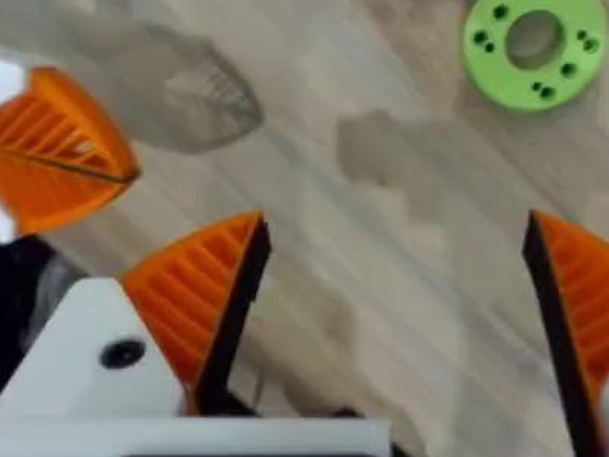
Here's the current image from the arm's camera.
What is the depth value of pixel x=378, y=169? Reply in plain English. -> Estimated at 16.1 inches.
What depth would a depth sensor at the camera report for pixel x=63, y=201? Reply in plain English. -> I'd estimate 10.7 inches.
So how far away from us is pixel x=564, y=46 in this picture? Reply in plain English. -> Close to 13.0 inches.
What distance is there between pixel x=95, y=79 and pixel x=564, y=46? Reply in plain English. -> About 13.3 inches, straight-line.
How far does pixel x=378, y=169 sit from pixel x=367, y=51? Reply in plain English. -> 3.4 inches or so.
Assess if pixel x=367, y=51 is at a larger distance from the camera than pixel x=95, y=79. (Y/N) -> N
